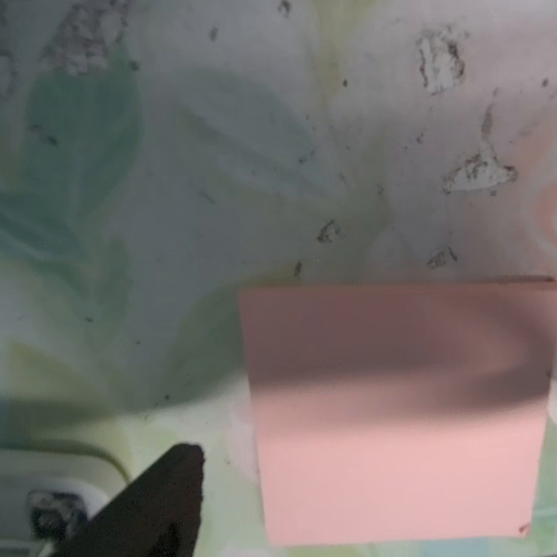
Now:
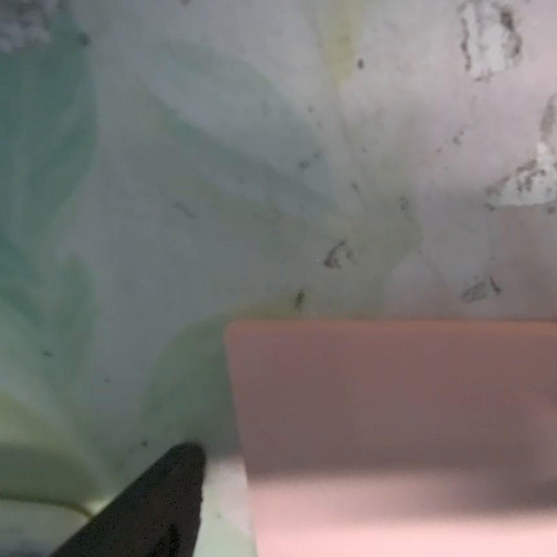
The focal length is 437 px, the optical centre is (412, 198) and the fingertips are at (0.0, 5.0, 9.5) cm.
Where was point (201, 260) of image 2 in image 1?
[220, 238]
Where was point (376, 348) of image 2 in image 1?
[360, 307]
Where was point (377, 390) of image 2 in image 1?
[362, 343]
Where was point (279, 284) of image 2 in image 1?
[282, 257]
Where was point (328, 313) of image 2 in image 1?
[321, 279]
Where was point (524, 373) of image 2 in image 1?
[478, 325]
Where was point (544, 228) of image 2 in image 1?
[488, 207]
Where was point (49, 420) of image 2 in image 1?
[87, 378]
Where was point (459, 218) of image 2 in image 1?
[422, 201]
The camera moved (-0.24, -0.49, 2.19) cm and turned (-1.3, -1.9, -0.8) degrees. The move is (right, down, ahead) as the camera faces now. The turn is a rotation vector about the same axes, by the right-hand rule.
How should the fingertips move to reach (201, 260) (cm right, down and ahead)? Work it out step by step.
In image 1: (220, 238)
Lens distortion: small
Corrected for the turn = (220, 238) rotated by (1.3, 1.9, 0.8) degrees = (237, 225)
Disparity in x = 237 - 201 = 36 px
Pixels from centre = 237 - 412 = -175 px
Depth = (focal length * move right - pixels from centre * move ahead) / disparity = (437 * (-0.24) - (-175) * 2.19) / 36 = (-104.88 - (-383.25)) / 36 = 278.37 / 36 = 7.7 cm
Right of the camera = (x - centre x) * depth / focal length = (201 - 412) * 7.7 / 437 = -3.7 cm
Down from the camera = (y - centre y) * depth / focal length = (260 - 198) * 7.7 / 437 = 1.1 cm
Offset = (right, down, depth) - fingertips = (-3.7, 1.1, 7.7) - (0.0, 5.0, 9.5) = (-3.7, -3.9, -1.8) cm
Between the fingers? no
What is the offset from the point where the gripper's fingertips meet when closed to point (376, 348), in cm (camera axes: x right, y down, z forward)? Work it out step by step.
In image 1: (360, 307)
Lens distortion: small
Corrected for the turn = (360, 307) rotated by (1.3, 1.9, 0.8) degrees = (373, 296)
Disparity in y = 296 - 348 = -52 px
Pixels from centre = 296 - 198 = 98 px
Depth = (focal length * move down - pixels from centre * move ahead) / disparity = (437 * (-0.49) - 98 * 2.19) / (-52) = (-214.13 - 214.62) / (-52) = -428.75 / (-52) = 8.2 cm
Right of the camera ≈ -0.7 cm
Down from the camera ≈ 2.6 cm
Offset = (right, down, depth) - fingertips = (-0.7, 2.6, 8.2) - (0.0, 5.0, 9.5) = (-0.7, -2.4, -1.3) cm
Between the fingers? no
